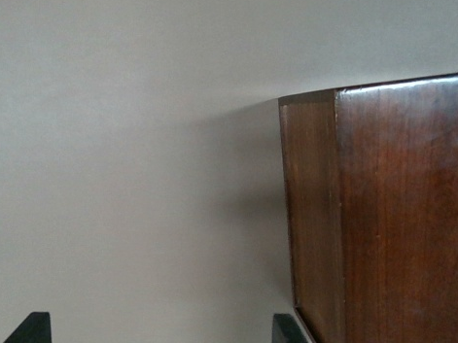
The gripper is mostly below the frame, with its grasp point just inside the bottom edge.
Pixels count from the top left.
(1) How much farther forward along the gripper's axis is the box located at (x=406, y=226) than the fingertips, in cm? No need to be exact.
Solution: Approximately 21 centimeters.
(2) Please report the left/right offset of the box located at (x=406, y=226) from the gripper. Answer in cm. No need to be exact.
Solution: 23 centimeters to the right, more or less.
